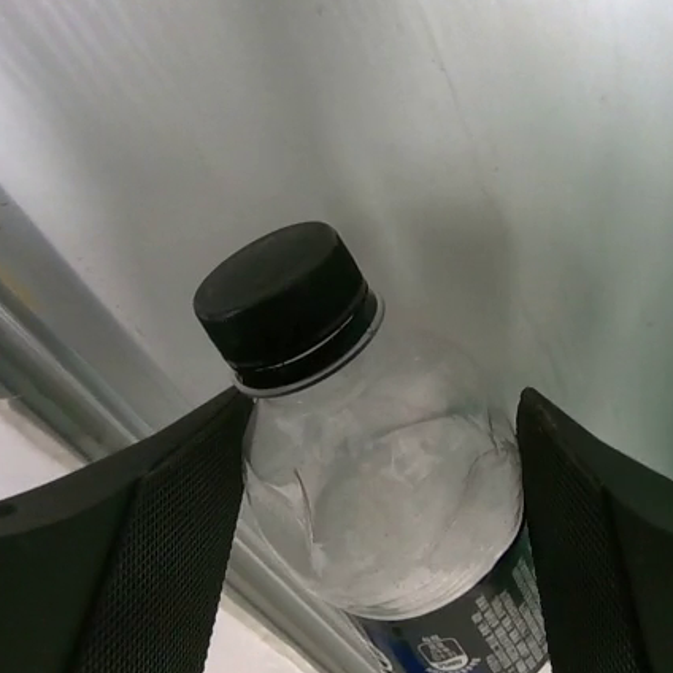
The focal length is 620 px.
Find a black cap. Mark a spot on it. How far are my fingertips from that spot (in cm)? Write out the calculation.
Where the fingertips would meet: pixel (385, 401), depth ≈ 14.9 cm
Black cap: pixel (286, 303), depth ≈ 10.1 cm
Ahead = object depth − fingertip depth = 10.1 − 14.9 = -4.8 cm
Right of the fingertips ≈ -1.4 cm
Down from the fingertips ≈ -2.1 cm
Total distance = √(ahead² + right² + down²) = √((-4.8)² + (-1.4)² + (-2.1)²) = 5.4 cm
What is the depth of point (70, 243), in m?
0.14
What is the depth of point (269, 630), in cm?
23.5
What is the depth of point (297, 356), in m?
0.10
